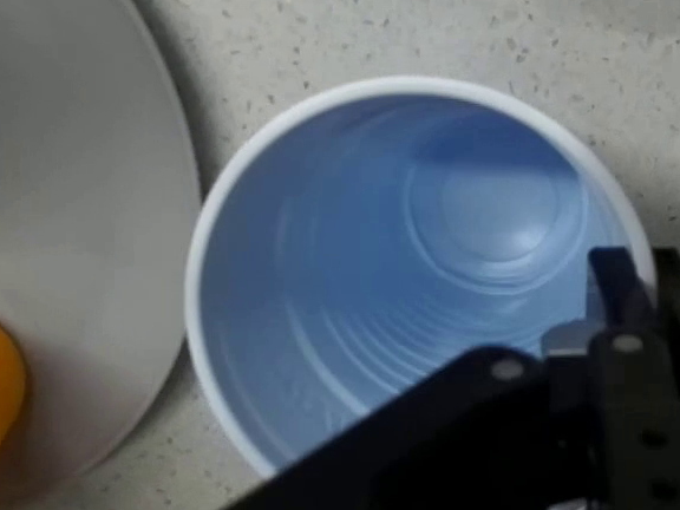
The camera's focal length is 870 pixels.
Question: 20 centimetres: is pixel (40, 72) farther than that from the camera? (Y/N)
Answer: Y

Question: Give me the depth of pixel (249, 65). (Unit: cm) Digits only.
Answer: 28.7

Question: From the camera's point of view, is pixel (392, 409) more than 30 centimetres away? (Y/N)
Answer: N

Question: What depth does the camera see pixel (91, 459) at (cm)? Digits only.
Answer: 34.1

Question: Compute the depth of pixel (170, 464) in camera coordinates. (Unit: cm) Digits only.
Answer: 34.6

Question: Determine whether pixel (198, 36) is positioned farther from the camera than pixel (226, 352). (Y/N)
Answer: Y

